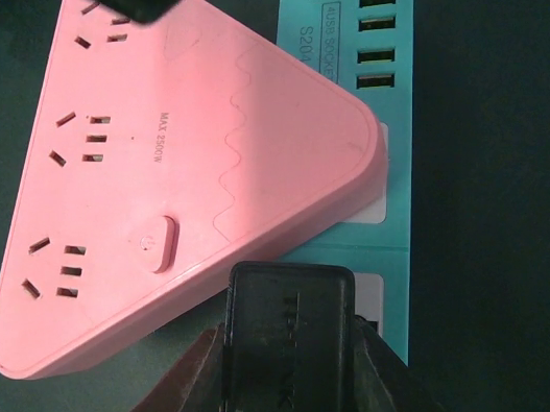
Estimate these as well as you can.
Tell me how far into the scene pixel (25, 150) sits, measured from the camera.
[A] 21.8 cm
[B] 38.4 cm
-> A
Which is further into the scene, pixel (55, 115) or pixel (81, 377)?
[A] pixel (81, 377)
[B] pixel (55, 115)
-> A
What's the camera depth reading for pixel (30, 150)?
[A] 14.0 cm
[B] 30.4 cm
[C] 6.4 cm
-> A
How far is pixel (507, 241) from where the picture was taken?
[A] 3.7 cm
[B] 1.9 cm
[C] 7.3 cm
[D] 14.3 cm
-> D
